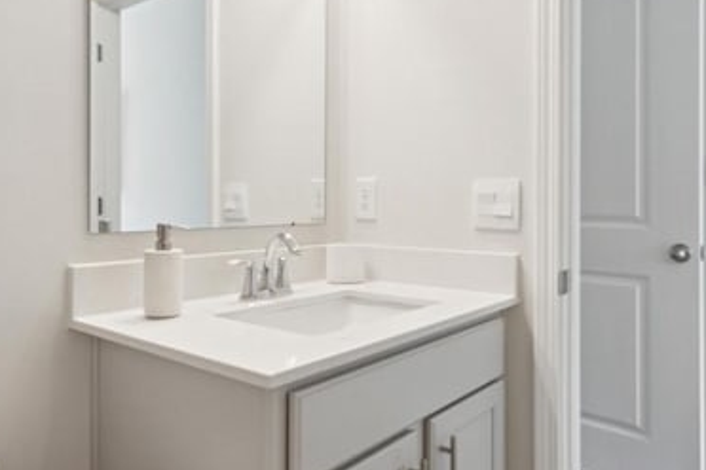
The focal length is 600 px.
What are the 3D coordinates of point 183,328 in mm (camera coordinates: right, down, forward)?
(-305, 166, 1087)

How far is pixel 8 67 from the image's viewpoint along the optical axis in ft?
3.42

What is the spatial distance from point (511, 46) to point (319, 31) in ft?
1.78

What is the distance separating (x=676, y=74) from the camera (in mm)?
1971

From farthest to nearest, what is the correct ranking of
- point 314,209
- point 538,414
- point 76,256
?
point 314,209 > point 538,414 > point 76,256

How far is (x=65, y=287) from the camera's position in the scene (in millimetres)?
1140

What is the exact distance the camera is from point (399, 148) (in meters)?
1.59

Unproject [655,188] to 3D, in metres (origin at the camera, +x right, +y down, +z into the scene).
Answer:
(1.02, -0.16, 2.05)

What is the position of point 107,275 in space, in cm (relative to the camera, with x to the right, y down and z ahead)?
(-48, 8, 118)

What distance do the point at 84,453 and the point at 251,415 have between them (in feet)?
1.63

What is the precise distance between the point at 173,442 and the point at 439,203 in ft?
2.74

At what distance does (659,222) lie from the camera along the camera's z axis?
6.74ft

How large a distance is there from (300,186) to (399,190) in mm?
263

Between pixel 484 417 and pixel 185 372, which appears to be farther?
pixel 484 417

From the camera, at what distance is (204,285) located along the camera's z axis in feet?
4.45

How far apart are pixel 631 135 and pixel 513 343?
3.56ft

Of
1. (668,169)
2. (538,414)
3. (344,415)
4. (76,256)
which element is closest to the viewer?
(344,415)

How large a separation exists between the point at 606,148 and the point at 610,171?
83 mm

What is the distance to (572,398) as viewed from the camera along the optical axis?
1423 mm

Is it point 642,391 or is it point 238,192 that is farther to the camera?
point 642,391

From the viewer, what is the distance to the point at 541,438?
1.39 meters

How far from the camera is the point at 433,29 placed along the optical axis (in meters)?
1.50
